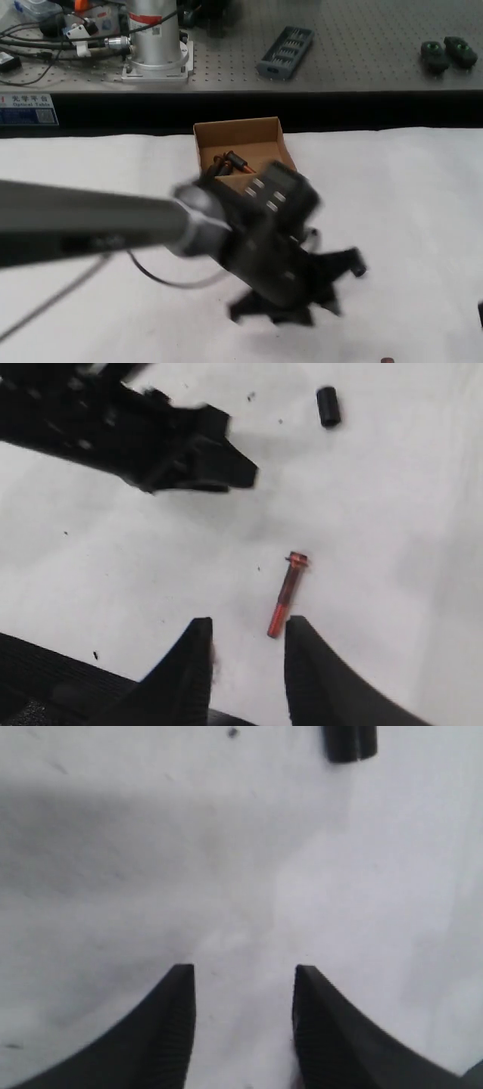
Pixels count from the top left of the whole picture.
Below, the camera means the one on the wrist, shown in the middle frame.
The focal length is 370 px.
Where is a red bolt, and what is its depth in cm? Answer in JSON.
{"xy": [286, 594], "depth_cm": 30.3}
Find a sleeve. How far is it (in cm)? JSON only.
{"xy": [328, 405], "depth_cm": 31.4}
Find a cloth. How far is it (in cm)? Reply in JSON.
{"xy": [392, 552], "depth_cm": 28.8}
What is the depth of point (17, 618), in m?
0.385
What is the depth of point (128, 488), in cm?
37.5
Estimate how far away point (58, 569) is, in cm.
38.1
